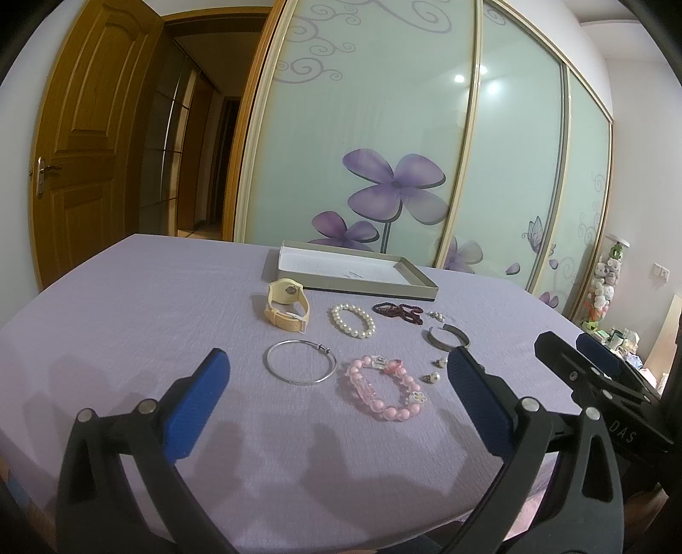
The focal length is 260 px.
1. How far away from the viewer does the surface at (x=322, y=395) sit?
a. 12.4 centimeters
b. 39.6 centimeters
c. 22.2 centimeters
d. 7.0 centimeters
c.
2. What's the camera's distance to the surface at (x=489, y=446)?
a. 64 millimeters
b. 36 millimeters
a.
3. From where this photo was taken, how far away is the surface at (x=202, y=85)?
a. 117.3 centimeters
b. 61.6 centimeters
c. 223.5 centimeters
c.
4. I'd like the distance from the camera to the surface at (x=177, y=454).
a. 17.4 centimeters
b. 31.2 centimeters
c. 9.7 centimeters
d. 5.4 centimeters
d.
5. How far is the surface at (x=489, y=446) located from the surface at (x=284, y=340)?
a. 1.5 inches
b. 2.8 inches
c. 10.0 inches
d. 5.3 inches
c.
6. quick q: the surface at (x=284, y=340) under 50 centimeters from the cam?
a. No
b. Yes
b.
